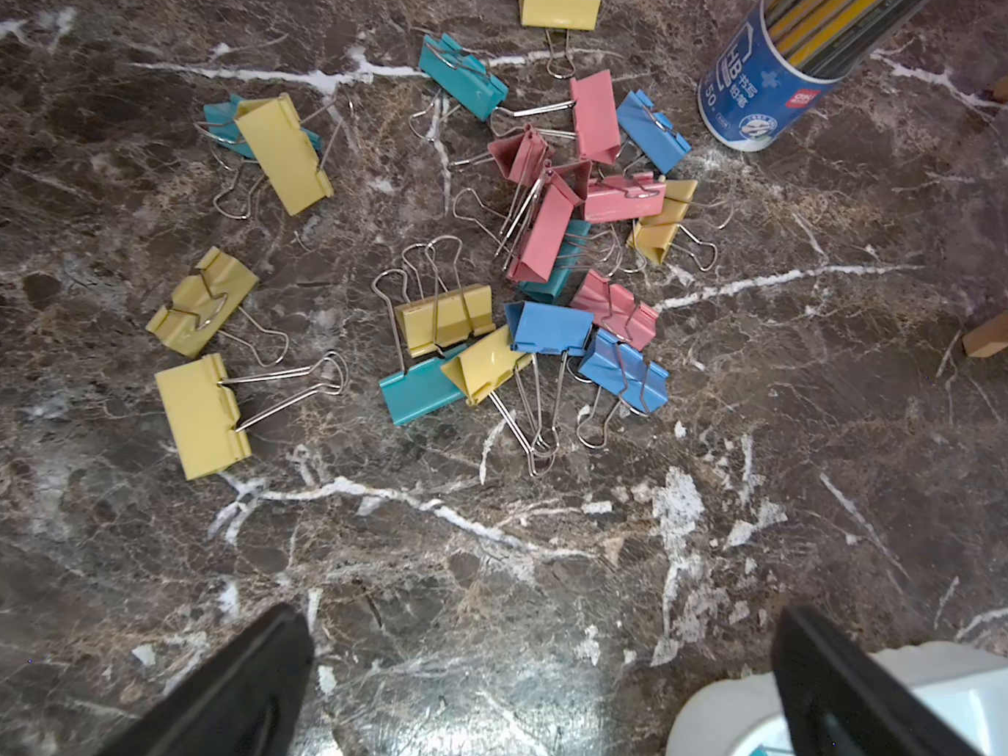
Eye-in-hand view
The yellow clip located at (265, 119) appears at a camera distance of 23.6 centimetres.
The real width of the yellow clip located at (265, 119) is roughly 2.6 centimetres.
